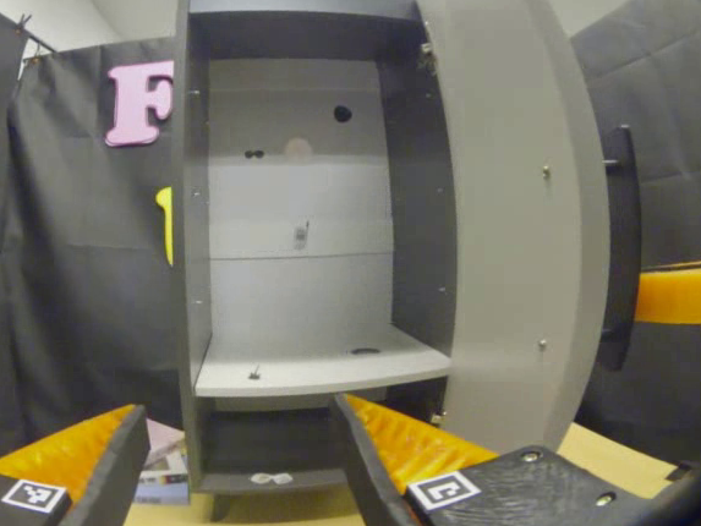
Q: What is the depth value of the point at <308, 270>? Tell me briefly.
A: The camera sees the point at <308, 270> at a depth of 77.1 cm.
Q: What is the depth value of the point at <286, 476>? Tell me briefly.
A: The camera sees the point at <286, 476> at a depth of 53.5 cm.
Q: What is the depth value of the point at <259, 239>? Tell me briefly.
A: The camera sees the point at <259, 239> at a depth of 73.5 cm.
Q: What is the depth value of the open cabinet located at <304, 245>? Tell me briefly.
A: The camera sees the open cabinet located at <304, 245> at a depth of 76.3 cm.
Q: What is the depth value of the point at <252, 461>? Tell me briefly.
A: The camera sees the point at <252, 461> at a depth of 57.0 cm.
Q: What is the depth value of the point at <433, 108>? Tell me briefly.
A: The camera sees the point at <433, 108> at a depth of 56.8 cm.
